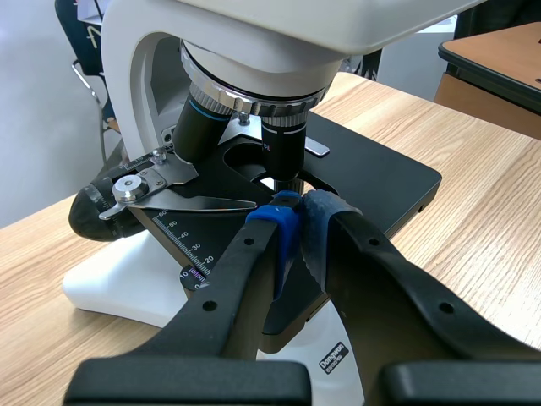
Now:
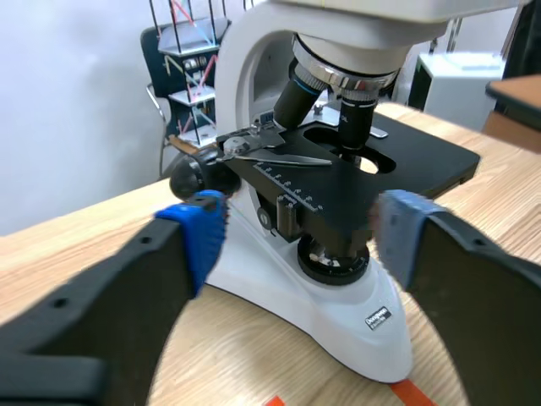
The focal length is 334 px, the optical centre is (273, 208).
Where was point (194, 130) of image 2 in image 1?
hidden
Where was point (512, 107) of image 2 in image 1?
[463, 69]
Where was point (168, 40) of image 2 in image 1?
[87, 8]
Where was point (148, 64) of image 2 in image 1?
[69, 38]
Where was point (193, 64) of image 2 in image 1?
hidden
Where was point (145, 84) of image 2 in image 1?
[70, 61]
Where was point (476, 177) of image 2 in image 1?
[432, 156]
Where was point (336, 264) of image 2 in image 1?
hidden
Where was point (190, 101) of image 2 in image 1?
hidden
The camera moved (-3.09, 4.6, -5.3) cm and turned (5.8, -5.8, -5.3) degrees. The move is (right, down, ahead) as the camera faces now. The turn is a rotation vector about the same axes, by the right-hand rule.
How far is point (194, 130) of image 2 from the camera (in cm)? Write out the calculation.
Match in image 1: hidden, so can't triangulate
Depth ≈ 132.1 cm
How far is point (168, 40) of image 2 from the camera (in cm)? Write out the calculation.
Match in image 1: (87, 8)
Lens distortion: small
Without the rotation = (87, 8) rotated by (-5.8, 5.8, 5.3) degrees = (153, 46)
Parallax in x = 153 − 168 = -15 px
Pixels from centre = 153 − 273 = -120 px
Depth = (focal length × move right − pixels from centre × move ahead) ÷ parallax = (334 × (-3.09) − (-120) × (-5.3)) ÷ (-15) = (-1032.06 − 636) ÷ (-15) = -1668.06 ÷ (-15) = 111.2 cm
